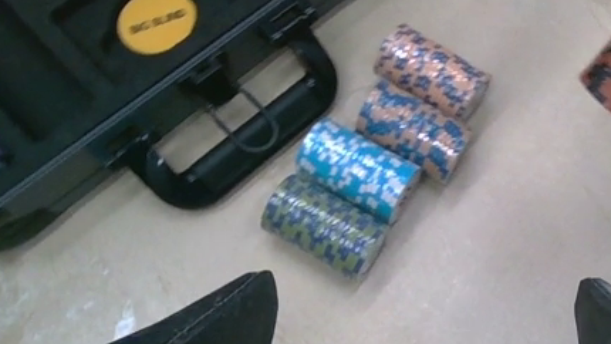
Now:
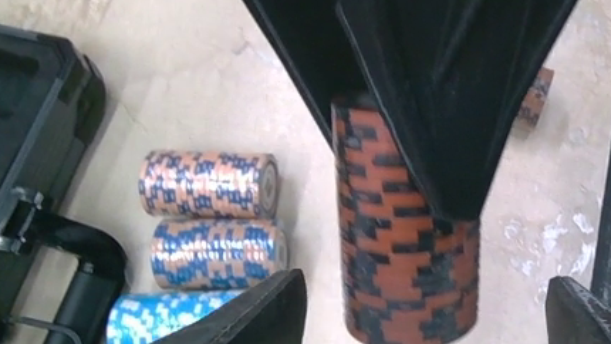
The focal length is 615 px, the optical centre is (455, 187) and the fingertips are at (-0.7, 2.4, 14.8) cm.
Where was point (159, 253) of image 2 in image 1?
[372, 100]
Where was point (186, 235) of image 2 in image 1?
[400, 99]
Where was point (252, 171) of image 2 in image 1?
[474, 80]
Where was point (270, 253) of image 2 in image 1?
[455, 150]
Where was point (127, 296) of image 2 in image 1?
[329, 119]
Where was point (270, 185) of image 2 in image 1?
[475, 101]
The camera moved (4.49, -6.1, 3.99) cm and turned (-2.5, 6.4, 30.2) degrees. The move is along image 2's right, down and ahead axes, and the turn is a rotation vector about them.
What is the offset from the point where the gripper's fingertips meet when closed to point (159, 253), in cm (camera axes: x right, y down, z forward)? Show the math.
Match in image 1: (372, 100)
Lens distortion: small
Without the rotation = (372, 100) rotated by (2.5, -6.4, -30.2) degrees = (262, 145)
Disparity in y = 145 − 253 = -108 px
Pixels from centre = 145 − 187 = -42 px
Depth = (focal length × move down − pixels from centre × move ahead) ÷ disparity = (615 × (-6.1) − (-42) × 3.99) ÷ (-108) = (-3751.5 − (-167.58)) ÷ (-108) = -3583.92 ÷ (-108) = 33.2 cm
Right of the camera = (x − centre x) × depth ÷ focal length = (159 − 455) × 33.2 ÷ 615 = -16.0 cm
Down from the camera = (y − centre y) × depth ÷ focal length = (253 − 187) × 33.2 ÷ 615 = 3.6 cm
Offset = (right, down, depth) − fingertips = (-16.0, 3.6, 33.2) − (-0.7, 2.4, 14.8) = (-15.3, 1.2, 18.4) cm
Would the fingertips close on that exact spot? no
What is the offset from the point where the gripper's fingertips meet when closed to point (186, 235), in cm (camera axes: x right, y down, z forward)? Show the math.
Match in image 1: (400, 99)
Lens distortion: small
Without the rotation = (400, 99) rotated by (2.5, -6.4, -30.2) degrees = (287, 129)
Disparity in y = 129 − 235 = -106 px
Pixels from centre = 129 − 187 = -58 px
Depth = (focal length × move down − pixels from centre × move ahead) ÷ disparity = (615 × (-6.1) − (-58) × 3.99) ÷ (-106) = (-3751.5 − (-231.42)) ÷ (-106) = -3520.08 ÷ (-106) = 33.2 cm
Right of the camera = (x − centre x) × depth ÷ focal length = (186 − 455) × 33.2 ÷ 615 = -14.5 cm
Down from the camera = (y − centre y) × depth ÷ focal length = (235 − 187) × 33.2 ÷ 615 = 2.6 cm
Offset = (right, down, depth) − fingertips = (-14.5, 2.6, 33.2) − (-0.7, 2.4, 14.8) = (-13.8, 0.2, 18.4) cm
Would the fingertips close on that exact spot? no
